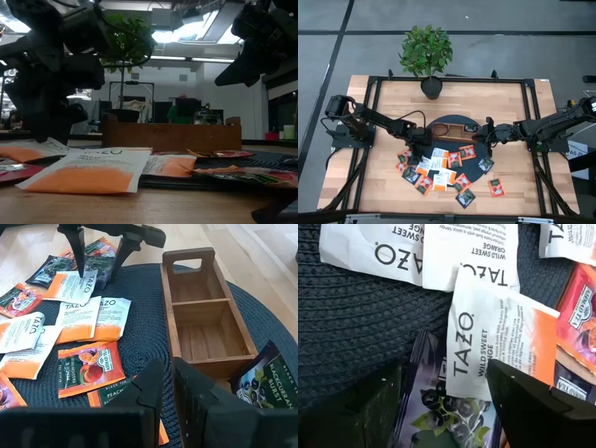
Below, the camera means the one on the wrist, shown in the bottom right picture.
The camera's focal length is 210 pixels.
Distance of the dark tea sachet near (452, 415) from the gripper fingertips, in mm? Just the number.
25

